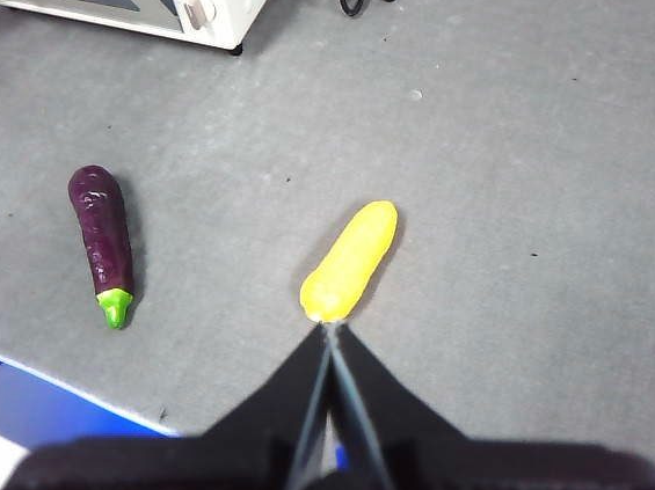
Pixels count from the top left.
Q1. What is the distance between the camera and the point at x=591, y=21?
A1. 63.3 cm.

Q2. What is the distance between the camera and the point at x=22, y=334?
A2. 45.9 cm.

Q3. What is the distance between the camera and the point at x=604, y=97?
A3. 56.9 cm.

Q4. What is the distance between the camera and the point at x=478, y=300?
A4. 45.8 cm.

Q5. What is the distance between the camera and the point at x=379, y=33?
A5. 63.8 cm.

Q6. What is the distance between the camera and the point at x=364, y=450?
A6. 8.8 cm.

